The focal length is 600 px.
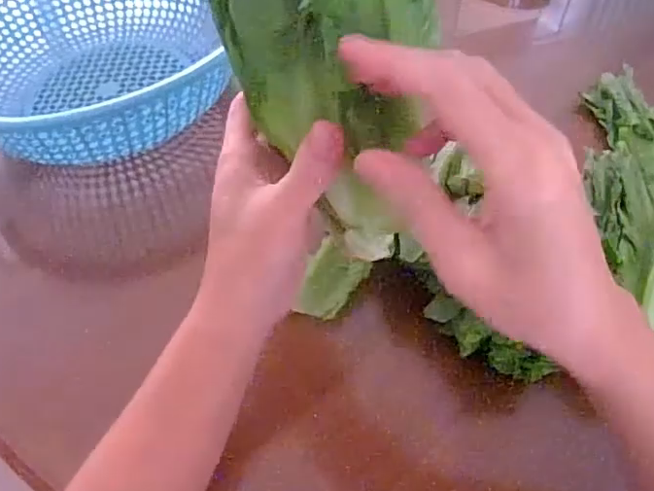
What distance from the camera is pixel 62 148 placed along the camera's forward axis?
1.458ft

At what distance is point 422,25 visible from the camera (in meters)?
0.285

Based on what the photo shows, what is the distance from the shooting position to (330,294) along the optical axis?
0.431m

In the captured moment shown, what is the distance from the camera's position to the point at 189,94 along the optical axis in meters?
0.460

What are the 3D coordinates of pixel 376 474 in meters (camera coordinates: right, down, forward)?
(0.040, 0.164, 0.412)

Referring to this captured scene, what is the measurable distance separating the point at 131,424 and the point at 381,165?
188mm

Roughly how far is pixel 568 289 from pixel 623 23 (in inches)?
110.64

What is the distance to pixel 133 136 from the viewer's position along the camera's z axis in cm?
46.5

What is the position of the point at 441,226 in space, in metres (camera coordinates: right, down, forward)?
(0.043, -0.008, 0.223)

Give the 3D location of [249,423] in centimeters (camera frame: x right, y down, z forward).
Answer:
(-5.4, 12.7, 40.8)

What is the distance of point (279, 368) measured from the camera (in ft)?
1.378

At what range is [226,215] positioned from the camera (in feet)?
0.994

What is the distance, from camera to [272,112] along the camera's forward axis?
297 mm

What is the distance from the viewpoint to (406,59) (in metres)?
0.211
